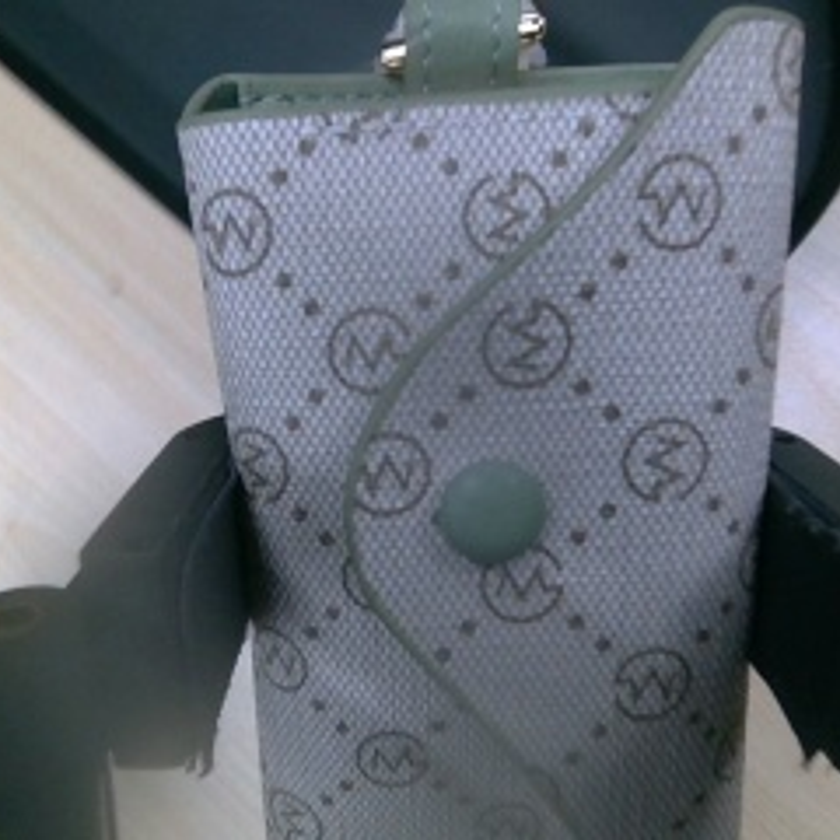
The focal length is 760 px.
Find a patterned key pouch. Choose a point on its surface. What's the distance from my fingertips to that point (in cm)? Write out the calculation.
Where the fingertips would meet: at (472, 463), depth ~ 11.2 cm
Patterned key pouch: at (491, 232), depth ~ 6.9 cm
Ahead = object depth - fingertip depth = 6.9 - 11.2 = -4.3 cm
Right of the fingertips ~ -0.2 cm
Down from the fingertips ~ -2.3 cm
Straight-line distance = sqrt(ahead**2 + right**2 + down**2) = sqrt((-4.3)**2 + (-0.2)**2 + (-2.3)**2) = 4.9 cm
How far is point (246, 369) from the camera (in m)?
0.076
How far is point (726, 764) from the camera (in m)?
0.085
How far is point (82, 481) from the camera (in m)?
0.229
